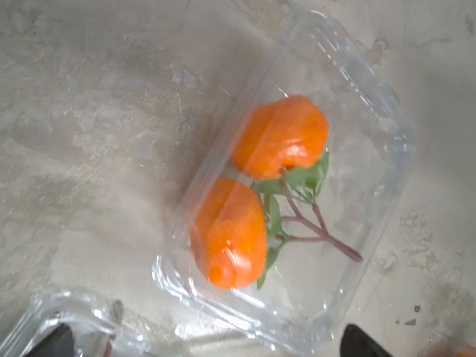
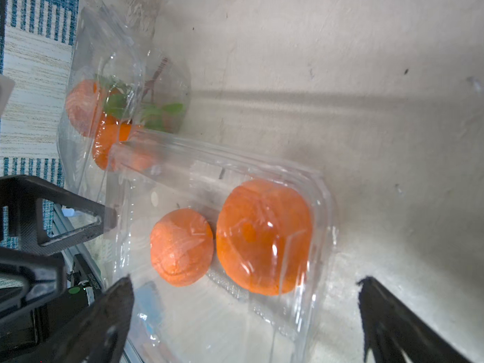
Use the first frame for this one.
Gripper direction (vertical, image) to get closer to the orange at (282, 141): up.
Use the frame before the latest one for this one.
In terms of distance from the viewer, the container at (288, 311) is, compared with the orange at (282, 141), farther.
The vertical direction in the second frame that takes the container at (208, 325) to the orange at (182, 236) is up.
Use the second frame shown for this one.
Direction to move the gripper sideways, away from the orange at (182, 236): right.
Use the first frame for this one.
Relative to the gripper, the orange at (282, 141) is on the right.
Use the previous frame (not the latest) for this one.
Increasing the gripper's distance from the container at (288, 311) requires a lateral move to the left.
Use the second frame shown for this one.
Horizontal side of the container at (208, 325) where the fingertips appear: right
